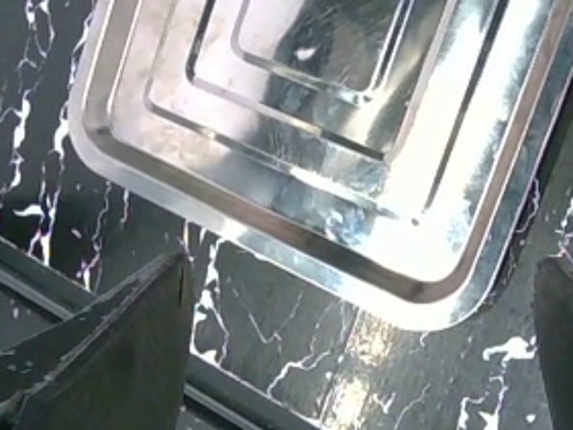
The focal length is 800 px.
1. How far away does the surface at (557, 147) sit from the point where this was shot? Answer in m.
about 0.330 m
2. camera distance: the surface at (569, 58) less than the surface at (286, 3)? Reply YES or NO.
YES
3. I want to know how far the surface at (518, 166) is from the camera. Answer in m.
about 0.336 m
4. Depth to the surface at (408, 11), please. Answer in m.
about 0.362 m
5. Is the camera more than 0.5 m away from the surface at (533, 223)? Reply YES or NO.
NO
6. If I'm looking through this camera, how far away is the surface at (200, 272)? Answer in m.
about 0.427 m
